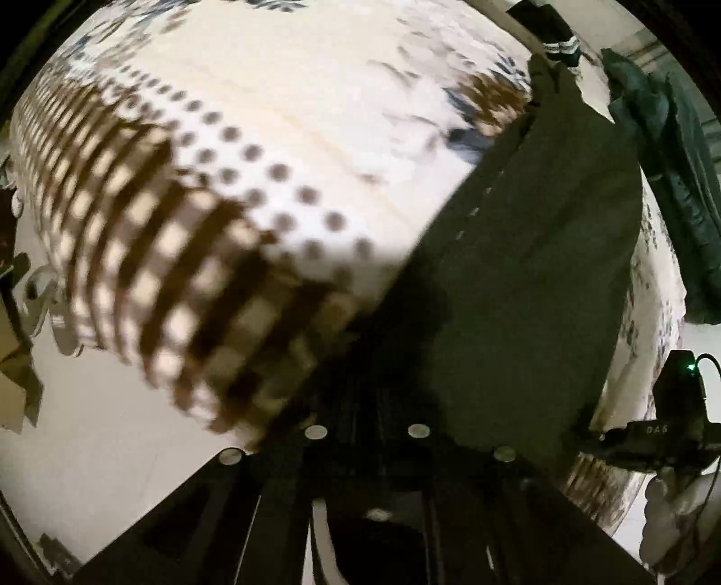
Question: quick check: the spot at (x=142, y=233) or the spot at (x=364, y=104) closer to cam?
Answer: The spot at (x=142, y=233).

Question: Say the depth of the spot at (x=499, y=210). Answer in millimeters.
Answer: 157 mm.

Question: At what distance from the camera does the spot at (x=500, y=204) appear in millimeters?
Answer: 158 mm.

Question: For my depth test, please say which of the spot at (x=442, y=394) and the spot at (x=211, y=220) is the farther object.
Answer: The spot at (x=442, y=394).

Question: Checking: how far is the spot at (x=242, y=215) from my camera right now in millimeters?
Answer: 118 mm.

Question: How far do you reckon the spot at (x=142, y=233) is from the spot at (x=500, y=204) in millimeters?
Answer: 209 mm.

Question: I'm wondering how far the spot at (x=499, y=210) is from the spot at (x=364, y=104). Answer in millimeters.
Answer: 109 mm.

